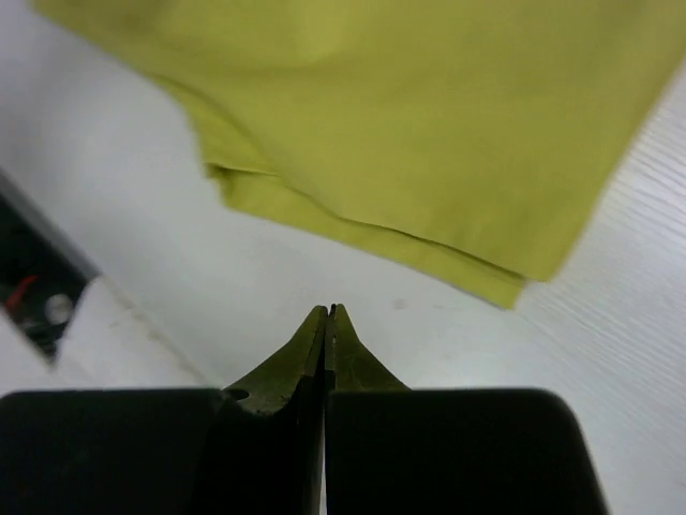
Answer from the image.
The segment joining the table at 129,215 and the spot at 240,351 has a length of 159 millimeters.
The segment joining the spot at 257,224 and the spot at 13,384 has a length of 353 millimeters.
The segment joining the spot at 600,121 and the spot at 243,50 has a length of 234 millimeters.
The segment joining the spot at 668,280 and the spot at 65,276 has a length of 476 millimeters.
